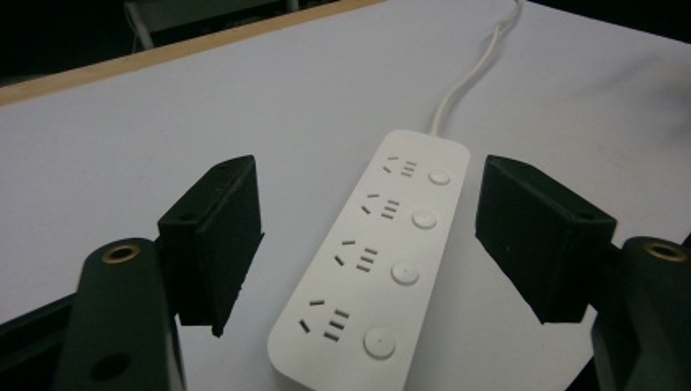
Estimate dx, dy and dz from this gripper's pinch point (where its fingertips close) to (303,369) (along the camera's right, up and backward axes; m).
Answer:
(-0.029, -0.079, -0.054)

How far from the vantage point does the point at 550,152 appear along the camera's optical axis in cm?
32.0

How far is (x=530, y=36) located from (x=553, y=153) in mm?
277

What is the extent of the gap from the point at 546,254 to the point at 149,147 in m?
0.347

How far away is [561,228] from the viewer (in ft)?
0.250

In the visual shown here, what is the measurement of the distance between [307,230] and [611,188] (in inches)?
9.82

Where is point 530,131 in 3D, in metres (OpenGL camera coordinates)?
(0.180, 0.063, -0.343)

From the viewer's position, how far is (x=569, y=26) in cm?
52.8

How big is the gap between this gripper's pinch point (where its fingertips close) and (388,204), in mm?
128

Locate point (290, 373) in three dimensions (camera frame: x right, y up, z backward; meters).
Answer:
(-0.026, -0.083, -0.164)

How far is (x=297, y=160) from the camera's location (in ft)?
1.035

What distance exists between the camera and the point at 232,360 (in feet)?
0.641

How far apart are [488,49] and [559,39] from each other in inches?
4.89

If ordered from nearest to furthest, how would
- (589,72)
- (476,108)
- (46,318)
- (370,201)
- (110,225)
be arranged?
1. (46,318)
2. (370,201)
3. (110,225)
4. (476,108)
5. (589,72)

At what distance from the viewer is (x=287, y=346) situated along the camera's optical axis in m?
0.173

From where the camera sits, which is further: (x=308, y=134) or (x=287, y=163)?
(x=308, y=134)

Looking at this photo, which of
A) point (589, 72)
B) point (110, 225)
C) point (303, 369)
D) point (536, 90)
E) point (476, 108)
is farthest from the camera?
point (589, 72)

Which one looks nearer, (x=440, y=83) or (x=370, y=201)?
(x=370, y=201)

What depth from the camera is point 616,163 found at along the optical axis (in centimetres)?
30.8

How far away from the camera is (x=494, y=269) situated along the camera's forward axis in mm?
234

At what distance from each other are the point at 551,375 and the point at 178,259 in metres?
0.202

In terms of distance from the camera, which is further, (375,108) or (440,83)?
(440,83)

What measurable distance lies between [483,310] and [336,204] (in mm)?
127

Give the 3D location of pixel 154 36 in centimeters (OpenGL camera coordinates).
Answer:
(-81.6, 67.8, -149.5)

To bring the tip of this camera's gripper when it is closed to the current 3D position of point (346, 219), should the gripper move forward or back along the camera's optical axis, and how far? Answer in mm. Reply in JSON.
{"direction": "forward", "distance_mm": 118}

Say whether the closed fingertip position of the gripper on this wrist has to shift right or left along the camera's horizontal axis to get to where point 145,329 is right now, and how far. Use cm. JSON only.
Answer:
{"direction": "left", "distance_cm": 4.0}

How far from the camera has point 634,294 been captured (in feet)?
0.206
